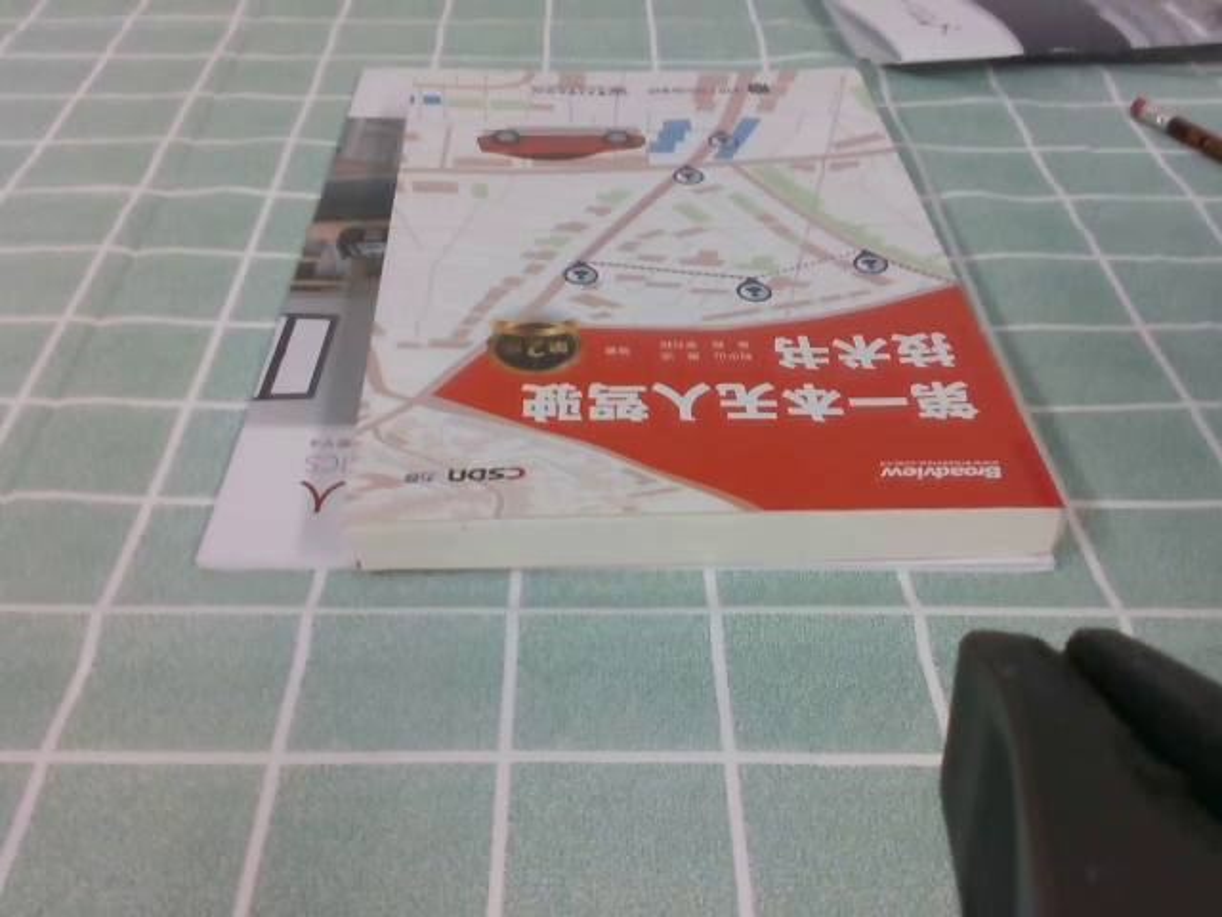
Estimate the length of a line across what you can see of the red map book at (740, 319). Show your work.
Physical span: about 18.1 cm
Endpoints: (376, 325), (977, 316)
Apparent span = sqrt((977 - 376)^2 + (325 - 316)^2) = 601 px
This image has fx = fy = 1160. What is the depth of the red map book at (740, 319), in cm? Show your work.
Depth = focal length * physical span / apparent span = 1160 * 18.1 / 601 = 34.9 cm
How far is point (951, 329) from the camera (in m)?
0.340
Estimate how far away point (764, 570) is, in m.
0.298
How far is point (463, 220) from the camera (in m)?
0.403
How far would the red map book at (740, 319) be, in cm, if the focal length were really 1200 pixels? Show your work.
Depth = focal length * physical span / apparent span = 1200 * 18.1 / 601 = 36.1 cm
